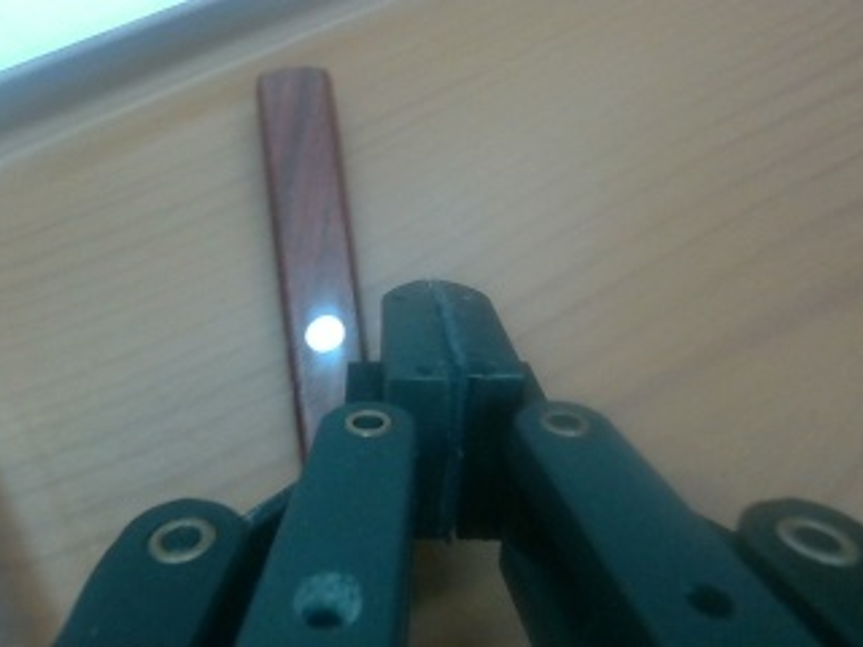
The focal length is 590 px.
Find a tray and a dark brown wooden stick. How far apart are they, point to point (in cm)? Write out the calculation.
Tray: at (653, 168), depth ≈ 13.8 cm
Dark brown wooden stick: at (295, 95), depth ≈ 12.4 cm
Difference across the image ≈ 8.4 cm
Depth difference = 13.8 - 12.4 = 1.4 cm
Distance = sqrt(difference across the image^2 + depth difference^2) = sqrt(8.4^2 + 1.4^2) = 8.5 cm
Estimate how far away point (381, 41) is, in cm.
14.5
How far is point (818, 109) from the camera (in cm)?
14.8
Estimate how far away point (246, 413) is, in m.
0.111
